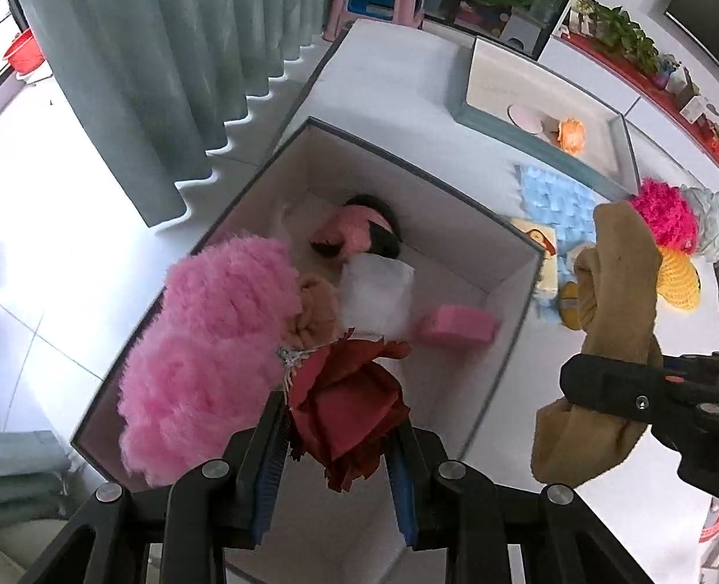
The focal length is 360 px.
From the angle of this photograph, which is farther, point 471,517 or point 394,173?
point 394,173

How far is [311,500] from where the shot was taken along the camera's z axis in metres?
0.244

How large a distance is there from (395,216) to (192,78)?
2.435ft

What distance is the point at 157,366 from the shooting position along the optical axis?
143mm

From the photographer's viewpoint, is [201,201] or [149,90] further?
[201,201]

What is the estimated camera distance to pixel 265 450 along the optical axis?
0.083 m

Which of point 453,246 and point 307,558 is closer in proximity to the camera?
point 307,558

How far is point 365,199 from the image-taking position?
29.0 centimetres

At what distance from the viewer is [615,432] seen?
9.9 cm

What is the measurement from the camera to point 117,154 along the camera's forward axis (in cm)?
59.6

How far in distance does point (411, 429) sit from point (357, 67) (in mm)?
473

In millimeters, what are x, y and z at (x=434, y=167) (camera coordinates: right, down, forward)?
(83, -136, 371)

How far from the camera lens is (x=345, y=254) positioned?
0.885 feet

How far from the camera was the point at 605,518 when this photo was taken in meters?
0.262

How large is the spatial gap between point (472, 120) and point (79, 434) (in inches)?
19.20

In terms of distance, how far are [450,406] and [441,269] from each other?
0.132 m

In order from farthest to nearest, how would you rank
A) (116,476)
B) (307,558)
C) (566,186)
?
1. (566,186)
2. (307,558)
3. (116,476)

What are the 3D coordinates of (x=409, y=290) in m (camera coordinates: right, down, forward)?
(0.036, -0.001, 0.257)

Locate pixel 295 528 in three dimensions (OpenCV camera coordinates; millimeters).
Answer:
(-48, 184, 233)

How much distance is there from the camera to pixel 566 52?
1.198 m

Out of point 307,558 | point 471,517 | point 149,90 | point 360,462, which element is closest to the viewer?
point 471,517

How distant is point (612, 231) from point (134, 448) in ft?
0.725

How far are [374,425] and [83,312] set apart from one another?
1.032m
